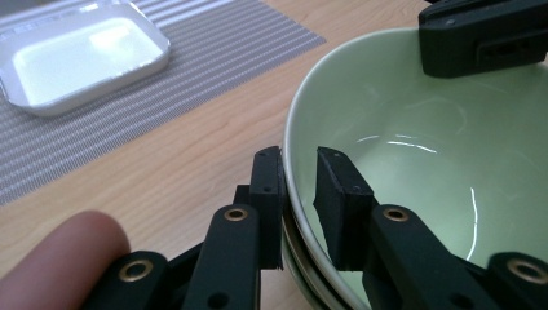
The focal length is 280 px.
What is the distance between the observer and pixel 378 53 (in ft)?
0.36

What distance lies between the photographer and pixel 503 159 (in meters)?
0.13

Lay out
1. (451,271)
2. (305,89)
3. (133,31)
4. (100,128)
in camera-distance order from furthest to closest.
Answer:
1. (133,31)
2. (100,128)
3. (305,89)
4. (451,271)

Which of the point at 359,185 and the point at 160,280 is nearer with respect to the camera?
the point at 160,280

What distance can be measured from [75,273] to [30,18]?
0.46 metres

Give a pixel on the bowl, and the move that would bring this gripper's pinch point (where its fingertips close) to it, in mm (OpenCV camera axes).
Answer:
(463, 128), offset (88, -21, 31)

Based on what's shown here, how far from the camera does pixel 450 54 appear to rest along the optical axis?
111 millimetres

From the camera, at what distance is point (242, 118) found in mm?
251

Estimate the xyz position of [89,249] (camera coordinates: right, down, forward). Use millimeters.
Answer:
(-34, 18, 52)

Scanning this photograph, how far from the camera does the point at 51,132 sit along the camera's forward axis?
24.2 cm

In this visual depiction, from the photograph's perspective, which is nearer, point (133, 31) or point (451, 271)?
point (451, 271)

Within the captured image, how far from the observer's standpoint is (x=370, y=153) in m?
0.16

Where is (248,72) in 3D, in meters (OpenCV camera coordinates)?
(-0.026, -0.084, 0.287)

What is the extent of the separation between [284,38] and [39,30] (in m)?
0.28

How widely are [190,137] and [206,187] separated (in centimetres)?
5.3

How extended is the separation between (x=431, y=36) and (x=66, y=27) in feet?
1.27

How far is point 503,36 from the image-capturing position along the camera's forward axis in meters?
0.10

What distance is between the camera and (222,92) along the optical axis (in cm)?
27.1
